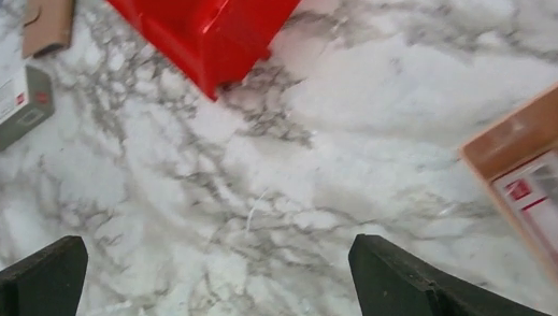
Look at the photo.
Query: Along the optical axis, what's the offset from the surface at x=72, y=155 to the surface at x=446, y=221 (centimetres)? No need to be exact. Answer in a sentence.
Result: Depth difference is -19 centimeters.
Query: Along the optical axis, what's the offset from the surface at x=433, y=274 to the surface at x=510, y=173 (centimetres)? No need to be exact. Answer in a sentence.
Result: Depth difference is 17 centimeters.
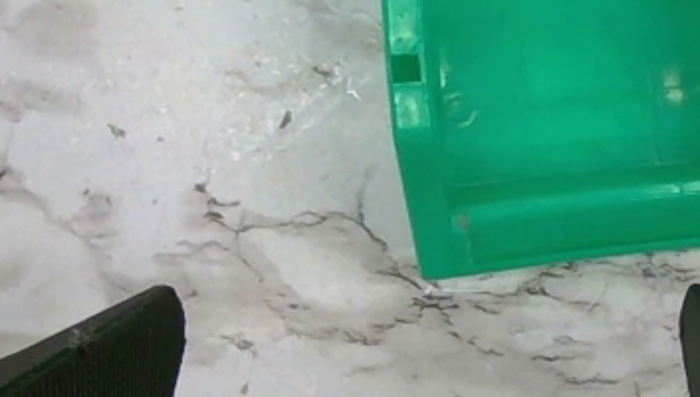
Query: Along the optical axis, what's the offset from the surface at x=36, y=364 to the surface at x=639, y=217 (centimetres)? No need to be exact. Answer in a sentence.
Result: Depth difference is 12 centimeters.
